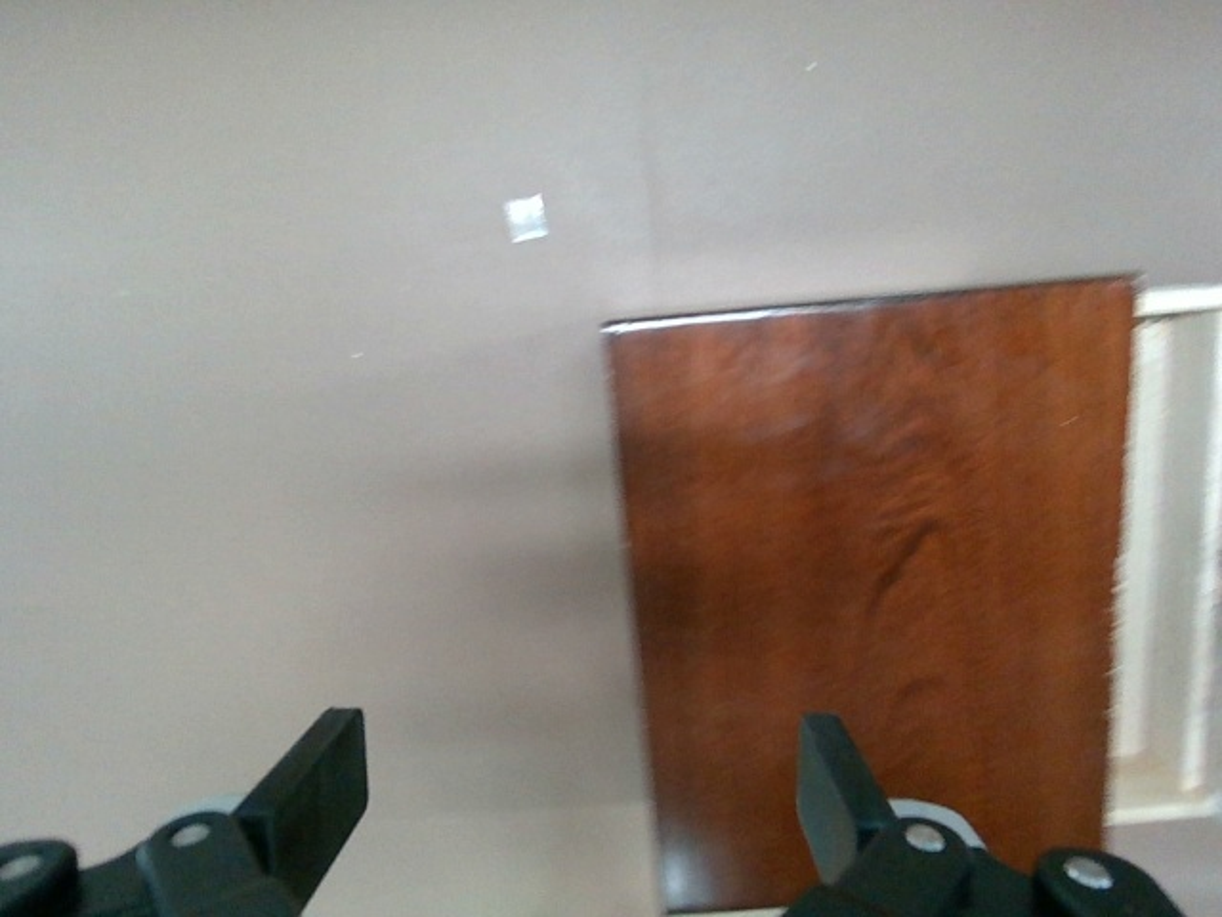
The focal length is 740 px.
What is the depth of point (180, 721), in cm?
64.1
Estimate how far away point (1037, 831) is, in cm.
41.6
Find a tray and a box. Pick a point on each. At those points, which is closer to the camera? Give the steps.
Tray: pixel (1169, 554), depth ≈ 47.3 cm
Box: pixel (879, 574), depth ≈ 38.1 cm
Compare the depths: 38.1 < 47.3
Closer to the camera: box
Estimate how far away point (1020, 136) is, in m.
0.525
